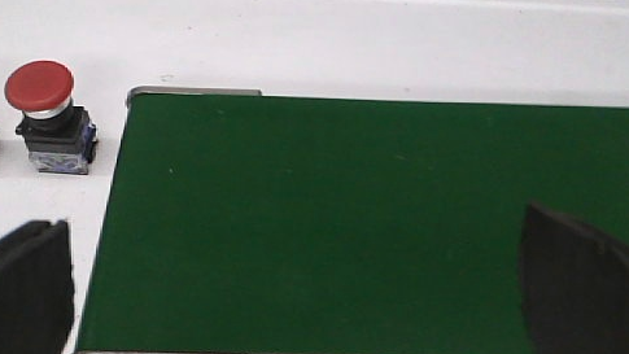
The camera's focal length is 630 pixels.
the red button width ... 0.04 m
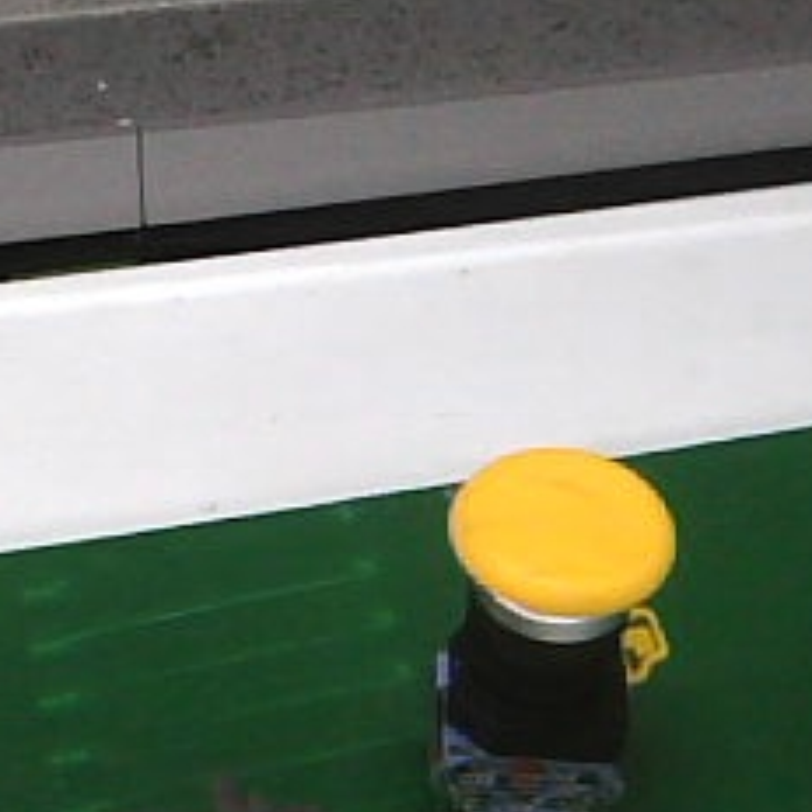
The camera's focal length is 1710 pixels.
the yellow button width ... 0.04 m
